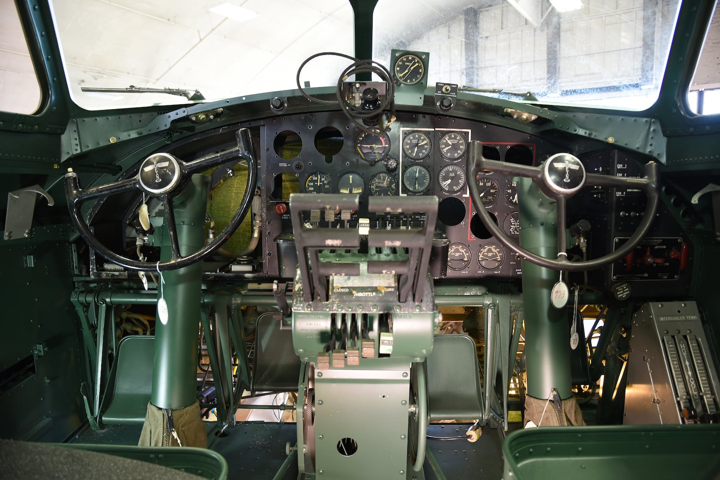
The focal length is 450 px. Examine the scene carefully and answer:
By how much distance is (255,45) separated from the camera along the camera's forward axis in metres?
2.94

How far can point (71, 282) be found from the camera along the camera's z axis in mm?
2936

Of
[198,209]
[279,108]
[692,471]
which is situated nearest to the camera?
[692,471]

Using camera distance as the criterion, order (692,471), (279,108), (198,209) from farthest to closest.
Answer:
1. (279,108)
2. (198,209)
3. (692,471)

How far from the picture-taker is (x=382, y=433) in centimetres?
195

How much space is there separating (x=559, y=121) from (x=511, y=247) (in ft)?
3.56

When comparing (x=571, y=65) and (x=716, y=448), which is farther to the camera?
(x=571, y=65)

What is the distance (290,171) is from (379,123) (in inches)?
25.2

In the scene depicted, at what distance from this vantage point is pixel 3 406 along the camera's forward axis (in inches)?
91.3

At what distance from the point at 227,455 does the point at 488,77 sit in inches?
112

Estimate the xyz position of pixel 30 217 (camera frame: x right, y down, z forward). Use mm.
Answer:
(-1815, -125, 2469)

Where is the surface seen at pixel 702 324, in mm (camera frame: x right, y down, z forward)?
(1960, 485, 2564)

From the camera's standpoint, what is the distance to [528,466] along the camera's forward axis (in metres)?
1.44

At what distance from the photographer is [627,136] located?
98.7 inches

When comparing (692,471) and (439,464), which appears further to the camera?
(439,464)

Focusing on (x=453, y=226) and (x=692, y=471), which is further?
(x=453, y=226)

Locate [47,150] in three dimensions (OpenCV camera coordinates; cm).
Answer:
(-173, -50, 249)

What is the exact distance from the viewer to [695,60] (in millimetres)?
2361

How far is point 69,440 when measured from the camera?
2852 millimetres

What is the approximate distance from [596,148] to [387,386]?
190cm

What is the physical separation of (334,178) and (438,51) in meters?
1.03

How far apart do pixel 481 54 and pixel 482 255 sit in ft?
4.16

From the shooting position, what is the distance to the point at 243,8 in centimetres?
282
